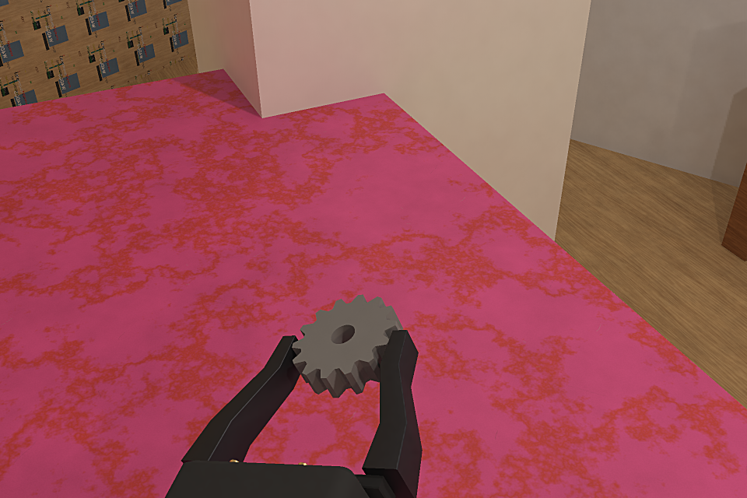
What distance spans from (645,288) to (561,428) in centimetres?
149.3

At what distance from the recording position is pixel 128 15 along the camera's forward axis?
2.868 m

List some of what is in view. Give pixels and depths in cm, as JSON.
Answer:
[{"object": "gear", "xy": [345, 345], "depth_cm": 36.9}]

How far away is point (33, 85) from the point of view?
2656mm

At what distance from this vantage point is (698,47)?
7.104 ft

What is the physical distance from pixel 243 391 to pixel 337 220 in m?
0.374

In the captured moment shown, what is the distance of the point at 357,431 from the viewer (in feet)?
1.704

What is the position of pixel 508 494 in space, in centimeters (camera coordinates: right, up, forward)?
(8.4, -15.3, 47.7)

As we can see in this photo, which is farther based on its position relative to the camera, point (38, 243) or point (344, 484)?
point (38, 243)

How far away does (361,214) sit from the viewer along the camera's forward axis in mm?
738

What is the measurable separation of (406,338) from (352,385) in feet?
0.110

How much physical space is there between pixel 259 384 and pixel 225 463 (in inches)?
2.31

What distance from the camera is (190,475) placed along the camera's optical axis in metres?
0.317

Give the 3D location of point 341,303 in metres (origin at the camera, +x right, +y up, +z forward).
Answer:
(-0.017, -0.028, 0.396)

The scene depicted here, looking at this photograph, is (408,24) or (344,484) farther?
(408,24)

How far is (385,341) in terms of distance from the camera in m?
0.361

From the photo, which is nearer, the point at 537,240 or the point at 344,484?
the point at 344,484

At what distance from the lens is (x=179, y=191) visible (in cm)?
77.6
